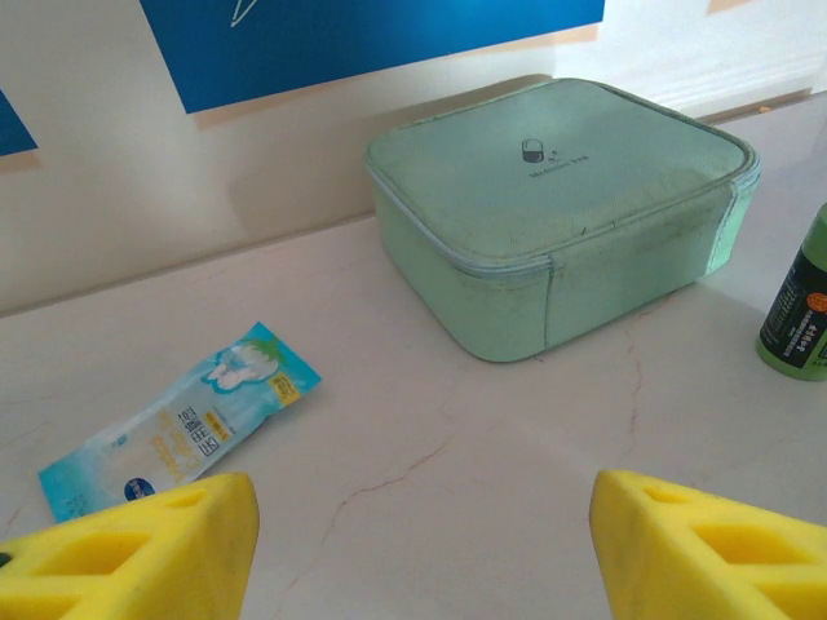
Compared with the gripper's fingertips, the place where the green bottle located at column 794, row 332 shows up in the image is higher.
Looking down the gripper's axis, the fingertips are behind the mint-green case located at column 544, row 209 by 27.1 centimetres.
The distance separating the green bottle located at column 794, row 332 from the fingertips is 31.9 centimetres.
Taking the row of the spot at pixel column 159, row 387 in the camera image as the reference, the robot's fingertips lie below it.
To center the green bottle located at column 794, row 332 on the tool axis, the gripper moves 23.2 centimetres to the right and 7.6 centimetres down.
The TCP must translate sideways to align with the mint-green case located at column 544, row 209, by 8.5 centimetres to the right.
